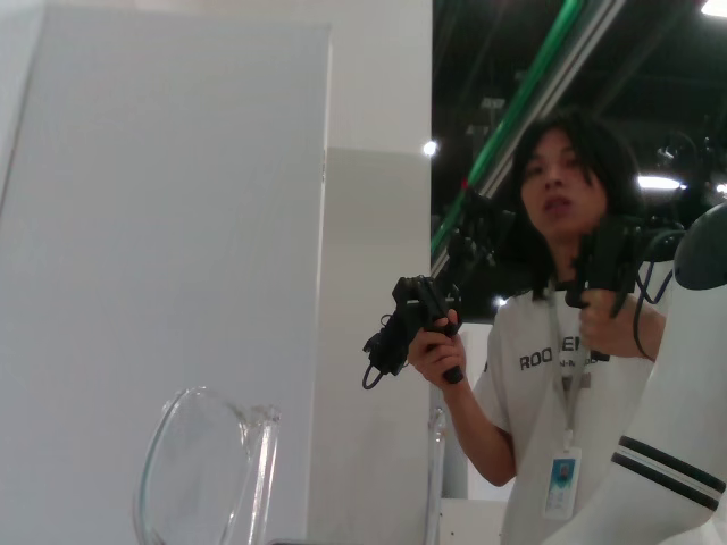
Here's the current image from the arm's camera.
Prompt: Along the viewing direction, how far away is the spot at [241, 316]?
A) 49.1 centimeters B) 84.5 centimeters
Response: B) 84.5 centimeters

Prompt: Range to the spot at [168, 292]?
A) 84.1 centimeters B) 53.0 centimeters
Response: A) 84.1 centimeters

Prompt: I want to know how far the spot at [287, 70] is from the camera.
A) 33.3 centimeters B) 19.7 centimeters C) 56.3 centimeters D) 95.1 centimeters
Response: D) 95.1 centimeters

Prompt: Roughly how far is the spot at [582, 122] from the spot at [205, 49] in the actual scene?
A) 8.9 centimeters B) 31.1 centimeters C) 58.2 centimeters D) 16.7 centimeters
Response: C) 58.2 centimeters

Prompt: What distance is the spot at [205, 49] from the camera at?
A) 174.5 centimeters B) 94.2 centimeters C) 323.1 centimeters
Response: B) 94.2 centimeters

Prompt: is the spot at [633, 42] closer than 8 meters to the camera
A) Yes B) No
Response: A) Yes

